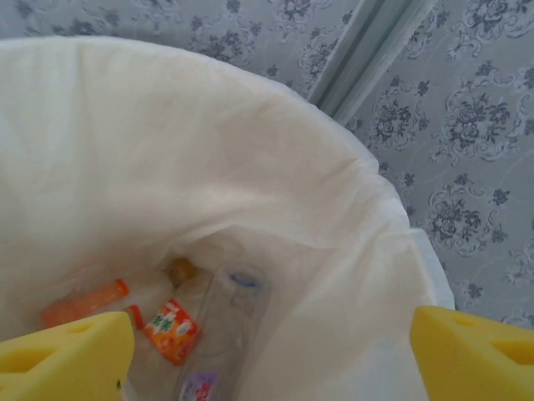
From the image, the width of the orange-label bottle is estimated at 49 mm.
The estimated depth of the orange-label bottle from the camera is 322 mm.
